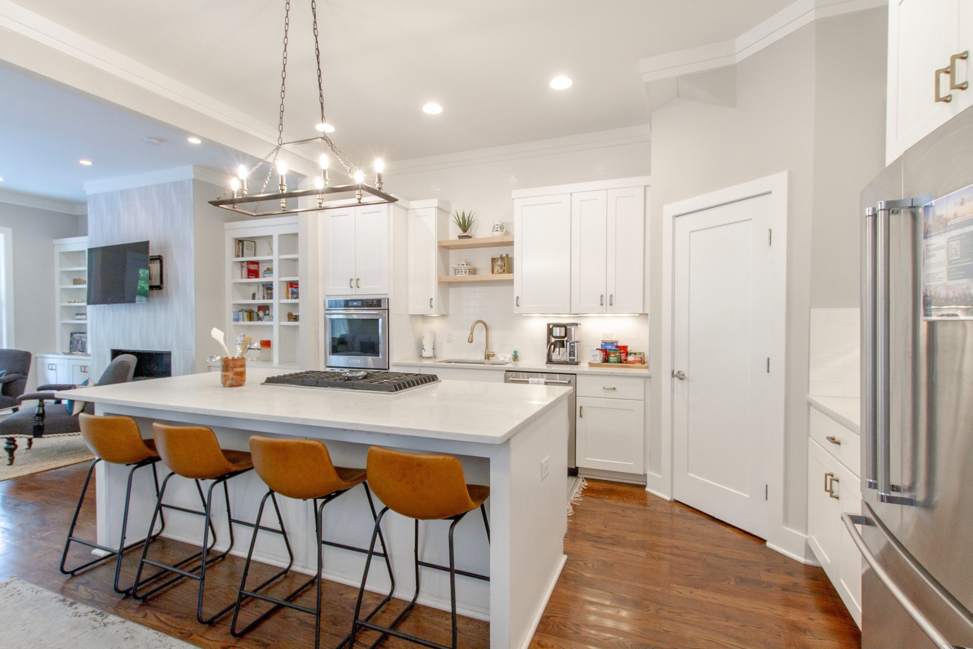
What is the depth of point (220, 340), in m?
2.676
